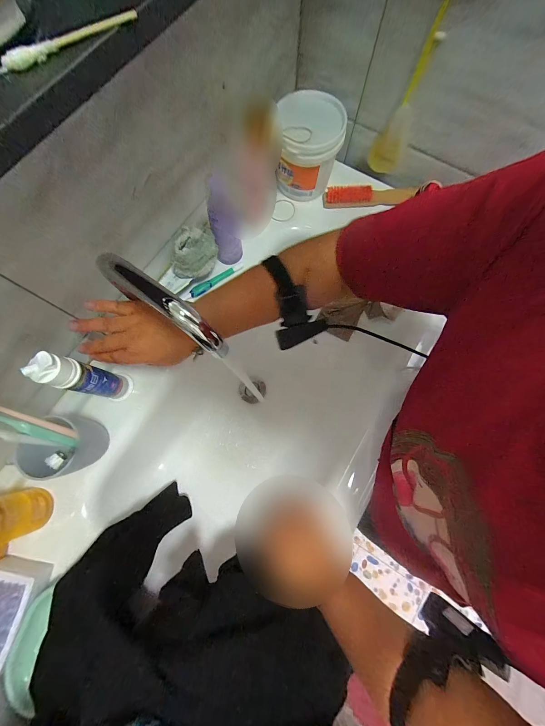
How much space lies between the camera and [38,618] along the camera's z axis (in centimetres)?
35.7

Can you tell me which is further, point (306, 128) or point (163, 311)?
point (306, 128)

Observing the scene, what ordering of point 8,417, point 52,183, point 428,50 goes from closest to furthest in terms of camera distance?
point 52,183
point 8,417
point 428,50

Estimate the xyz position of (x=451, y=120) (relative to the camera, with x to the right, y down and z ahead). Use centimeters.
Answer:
(27.2, -37.0, 40.4)

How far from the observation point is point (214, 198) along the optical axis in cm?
44.4

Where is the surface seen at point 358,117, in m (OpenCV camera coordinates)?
(0.152, -0.437, 0.472)

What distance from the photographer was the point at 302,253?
317 millimetres

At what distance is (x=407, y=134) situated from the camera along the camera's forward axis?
17.93 inches

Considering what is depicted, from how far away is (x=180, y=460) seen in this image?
1.729 feet

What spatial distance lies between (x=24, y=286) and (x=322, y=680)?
1.837 feet

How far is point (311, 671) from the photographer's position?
303 millimetres

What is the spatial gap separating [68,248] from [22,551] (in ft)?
1.451

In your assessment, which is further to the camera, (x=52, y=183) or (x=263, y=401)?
(x=263, y=401)

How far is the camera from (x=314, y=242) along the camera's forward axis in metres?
0.315

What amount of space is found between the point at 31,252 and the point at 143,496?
407mm

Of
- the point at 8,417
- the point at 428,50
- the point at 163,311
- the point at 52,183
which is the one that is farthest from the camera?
the point at 428,50

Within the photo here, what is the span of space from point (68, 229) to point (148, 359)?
17.1 centimetres

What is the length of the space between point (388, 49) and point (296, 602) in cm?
74.6

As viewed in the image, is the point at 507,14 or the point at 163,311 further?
the point at 507,14

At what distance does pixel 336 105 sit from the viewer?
1.473ft

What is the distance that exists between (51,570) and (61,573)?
0.054 ft

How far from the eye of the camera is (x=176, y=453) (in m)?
0.528

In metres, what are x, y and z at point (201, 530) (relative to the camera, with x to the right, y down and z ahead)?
(-0.128, 0.303, 0.478)
